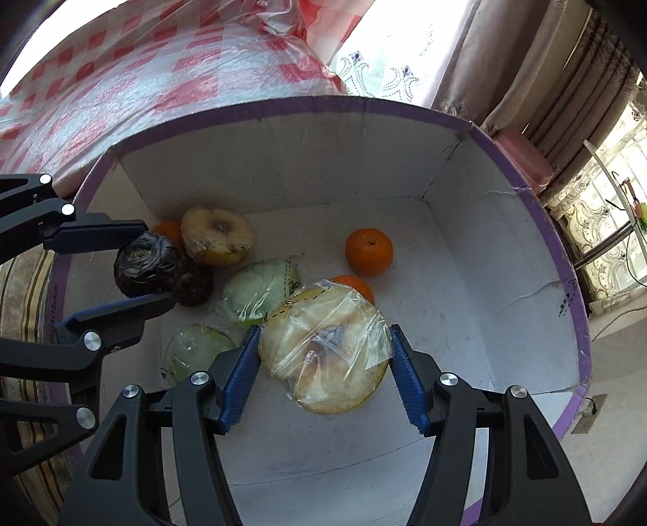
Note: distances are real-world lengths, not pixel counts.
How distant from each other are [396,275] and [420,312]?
1.56 inches

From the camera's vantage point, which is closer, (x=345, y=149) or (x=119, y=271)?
(x=119, y=271)

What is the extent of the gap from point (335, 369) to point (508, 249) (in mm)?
178

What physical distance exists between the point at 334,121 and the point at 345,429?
231 millimetres

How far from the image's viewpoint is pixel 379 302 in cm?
20.7

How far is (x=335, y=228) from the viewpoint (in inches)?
9.11

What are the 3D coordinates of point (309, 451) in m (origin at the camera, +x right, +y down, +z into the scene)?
(-0.012, 0.138, 0.151)

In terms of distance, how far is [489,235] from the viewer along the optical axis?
188 mm

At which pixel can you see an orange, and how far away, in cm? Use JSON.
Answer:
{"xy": [369, 252], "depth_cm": 19.0}

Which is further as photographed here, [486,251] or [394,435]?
[486,251]

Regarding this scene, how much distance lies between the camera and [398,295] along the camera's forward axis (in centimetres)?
21.1

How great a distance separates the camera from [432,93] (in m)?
0.736

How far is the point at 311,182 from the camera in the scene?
213 mm

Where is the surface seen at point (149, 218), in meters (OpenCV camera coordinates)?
(-0.154, -0.043, 0.175)

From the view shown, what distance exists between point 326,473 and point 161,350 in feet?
0.537

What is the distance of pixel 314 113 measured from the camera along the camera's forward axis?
0.152 meters

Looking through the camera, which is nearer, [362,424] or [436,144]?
[362,424]

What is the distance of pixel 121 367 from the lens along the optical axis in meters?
0.112
